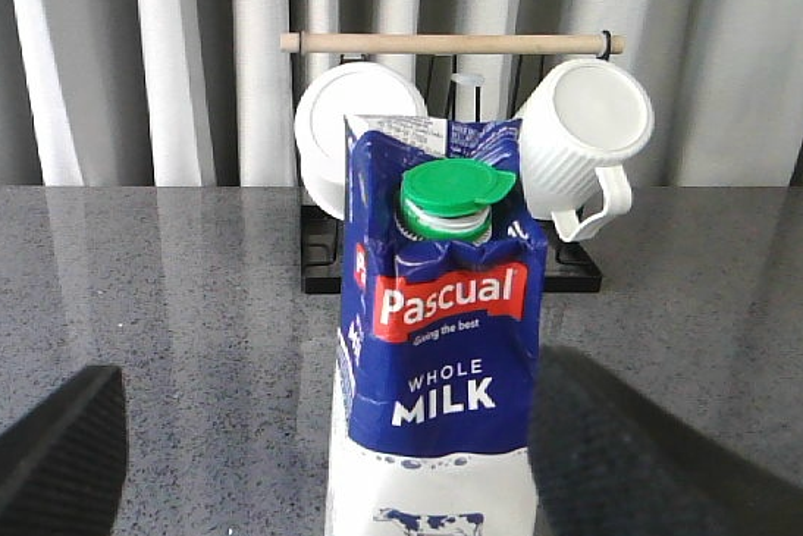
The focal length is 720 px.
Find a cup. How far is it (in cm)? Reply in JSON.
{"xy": [587, 119], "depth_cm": 45.7}
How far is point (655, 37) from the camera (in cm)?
66.1
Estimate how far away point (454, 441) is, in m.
0.234
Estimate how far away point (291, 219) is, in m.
0.640
